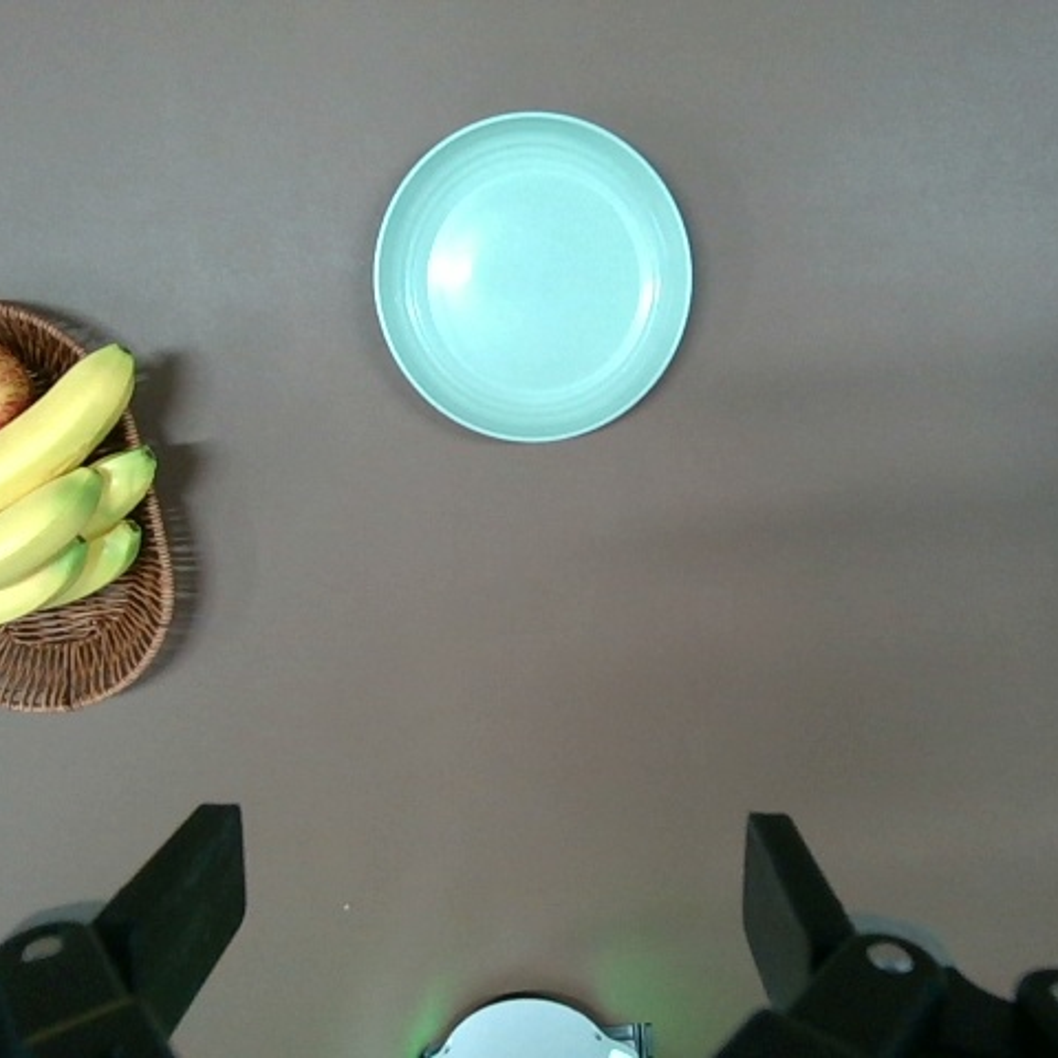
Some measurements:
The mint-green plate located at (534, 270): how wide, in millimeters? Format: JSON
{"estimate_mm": 198}

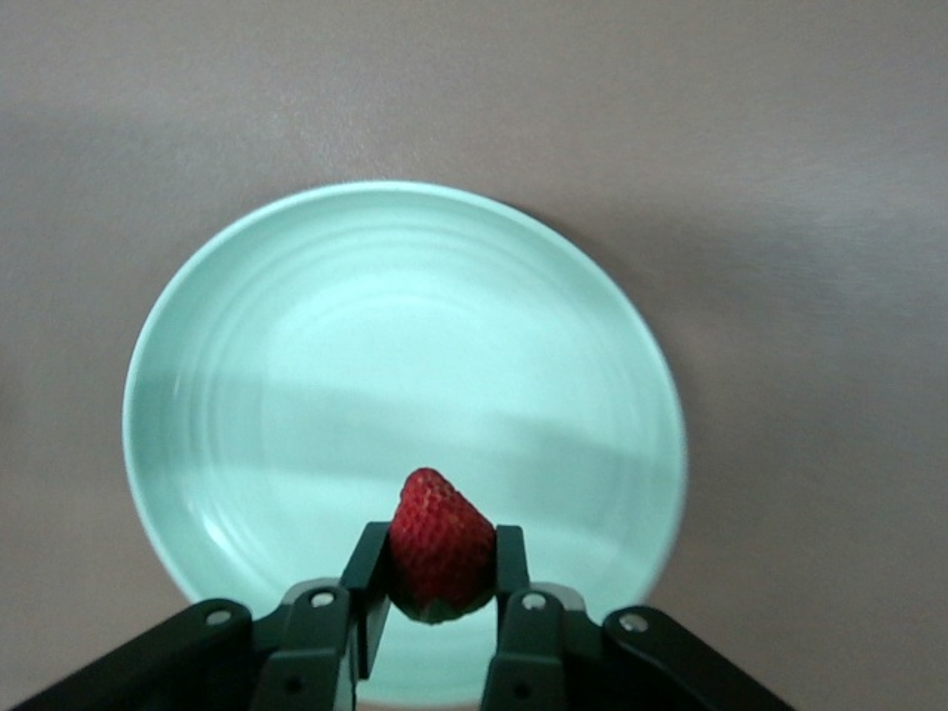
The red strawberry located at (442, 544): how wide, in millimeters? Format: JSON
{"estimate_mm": 27}

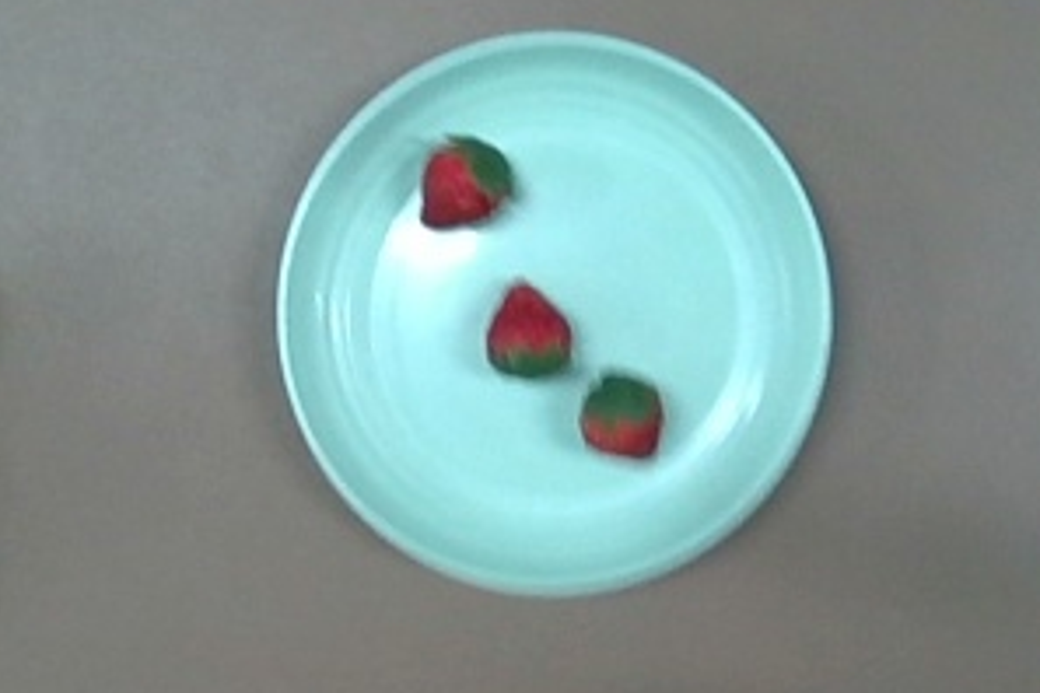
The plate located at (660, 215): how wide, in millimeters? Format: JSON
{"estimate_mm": 199}

